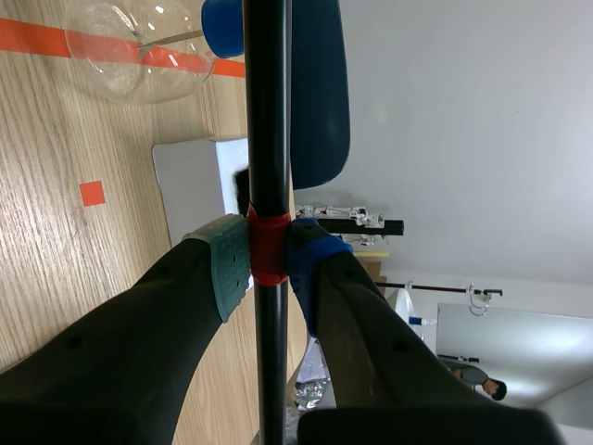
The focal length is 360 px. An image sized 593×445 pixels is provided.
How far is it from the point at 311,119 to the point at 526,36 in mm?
1339

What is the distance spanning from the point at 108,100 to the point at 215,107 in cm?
15.4

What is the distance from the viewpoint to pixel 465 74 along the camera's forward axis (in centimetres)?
162.8

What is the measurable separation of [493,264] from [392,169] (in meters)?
0.91

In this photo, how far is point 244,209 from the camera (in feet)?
1.21

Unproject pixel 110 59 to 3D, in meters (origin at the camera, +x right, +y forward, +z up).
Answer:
(-0.165, 0.308, 0.138)

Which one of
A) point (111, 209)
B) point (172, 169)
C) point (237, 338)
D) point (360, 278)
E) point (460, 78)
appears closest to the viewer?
point (360, 278)

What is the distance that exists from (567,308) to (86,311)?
2.77 meters

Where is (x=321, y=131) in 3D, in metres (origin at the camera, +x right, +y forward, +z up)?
(0.037, 0.695, 0.171)

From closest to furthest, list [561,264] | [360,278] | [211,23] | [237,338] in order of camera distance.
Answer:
1. [360,278]
2. [211,23]
3. [237,338]
4. [561,264]

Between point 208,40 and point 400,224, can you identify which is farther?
point 400,224

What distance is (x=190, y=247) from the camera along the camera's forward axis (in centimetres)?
9.3

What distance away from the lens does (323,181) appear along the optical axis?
0.74 metres

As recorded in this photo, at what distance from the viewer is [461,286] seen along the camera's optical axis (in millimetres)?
2397

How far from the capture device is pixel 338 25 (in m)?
0.66

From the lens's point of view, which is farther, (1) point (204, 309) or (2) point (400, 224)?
(2) point (400, 224)

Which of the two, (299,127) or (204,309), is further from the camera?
(299,127)

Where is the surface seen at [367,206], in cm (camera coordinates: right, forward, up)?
(39.6, 221.7, 8.7)

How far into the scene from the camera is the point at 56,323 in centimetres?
27.3

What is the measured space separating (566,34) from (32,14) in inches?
72.19

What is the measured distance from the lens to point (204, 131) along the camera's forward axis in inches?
16.89

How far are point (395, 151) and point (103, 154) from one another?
1.80 meters

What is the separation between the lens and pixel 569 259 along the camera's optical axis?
2.06 m
